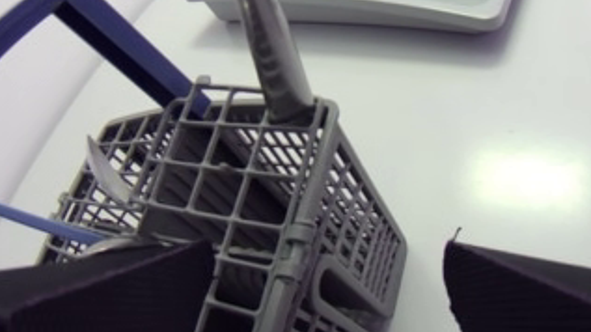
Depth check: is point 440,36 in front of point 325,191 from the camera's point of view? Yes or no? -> no
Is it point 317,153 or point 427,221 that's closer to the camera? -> point 317,153
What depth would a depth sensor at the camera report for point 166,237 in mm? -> about 159 mm
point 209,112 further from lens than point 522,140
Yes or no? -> no
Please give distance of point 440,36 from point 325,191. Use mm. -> about 231 mm
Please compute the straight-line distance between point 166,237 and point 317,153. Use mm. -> about 69 mm
